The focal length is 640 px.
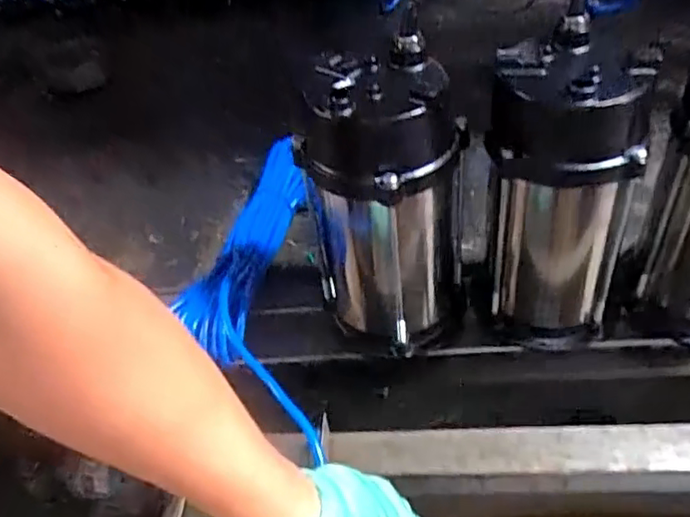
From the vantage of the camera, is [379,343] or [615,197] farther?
[379,343]

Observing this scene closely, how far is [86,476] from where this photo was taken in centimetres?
123.2

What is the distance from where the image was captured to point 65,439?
32.8 cm

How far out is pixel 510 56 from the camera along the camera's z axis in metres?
0.470

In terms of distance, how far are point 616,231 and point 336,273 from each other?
0.248 m

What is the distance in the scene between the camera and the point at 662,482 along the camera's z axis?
49.4cm

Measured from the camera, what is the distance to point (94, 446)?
33.0cm

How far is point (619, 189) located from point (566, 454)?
0.219 meters

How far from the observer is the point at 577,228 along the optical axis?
23.27 inches

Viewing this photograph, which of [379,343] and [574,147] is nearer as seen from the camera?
[574,147]

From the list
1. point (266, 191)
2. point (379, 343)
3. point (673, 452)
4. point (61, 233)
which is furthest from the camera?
point (266, 191)

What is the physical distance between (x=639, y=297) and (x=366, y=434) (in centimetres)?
28.1

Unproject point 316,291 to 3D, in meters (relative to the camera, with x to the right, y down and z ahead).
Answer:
(-0.029, 0.035, 0.679)

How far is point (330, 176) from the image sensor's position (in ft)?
1.589

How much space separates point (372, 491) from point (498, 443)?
0.432ft

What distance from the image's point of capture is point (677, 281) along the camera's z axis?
0.551 meters

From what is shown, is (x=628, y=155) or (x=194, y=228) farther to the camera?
(x=194, y=228)

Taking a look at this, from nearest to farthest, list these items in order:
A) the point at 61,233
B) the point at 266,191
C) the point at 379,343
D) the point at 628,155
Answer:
the point at 61,233
the point at 628,155
the point at 379,343
the point at 266,191

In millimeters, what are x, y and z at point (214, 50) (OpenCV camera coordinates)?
(-264, -427, 1337)

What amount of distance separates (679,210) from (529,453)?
23.7 centimetres

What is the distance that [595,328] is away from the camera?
0.569 meters

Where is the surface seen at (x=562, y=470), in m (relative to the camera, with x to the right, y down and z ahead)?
(0.176, 0.171, 0.501)

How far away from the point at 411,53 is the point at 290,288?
0.292m
